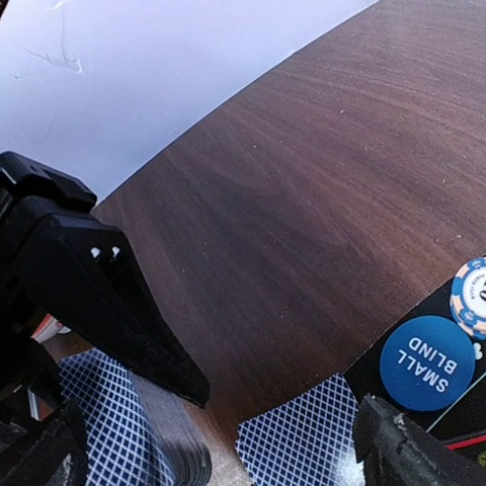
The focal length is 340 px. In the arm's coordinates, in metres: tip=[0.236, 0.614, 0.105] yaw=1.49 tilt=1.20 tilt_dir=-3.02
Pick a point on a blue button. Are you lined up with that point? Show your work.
Blue button: at (427, 363)
Going straight down, the gripper lands at: (297, 448)
Gap right in the image ≈ 0.070 m
Gap up in the image ≈ 0.026 m
Image right, in the arm's axes = (cos(yaw), sin(yaw)) = (cos(1.49), sin(1.49)) = (0.081, 0.997)
Image up, in the arm's axes = (-sin(yaw), cos(yaw)) = (-0.997, 0.081)
Move = gap right × image right + gap up × image up = 0.070 × (0.081, 0.997) + 0.026 × (-0.997, 0.081) = (-0.020, 0.072) m
New position = tip + move = (0.236, 0.614) + (-0.020, 0.072) = (0.216, 0.686) m
Length of the move = √((-0.020)² + 0.072²) = 0.075 m
Lined up (within 0.02 m)? 0.075 ≥ 0.02, so no
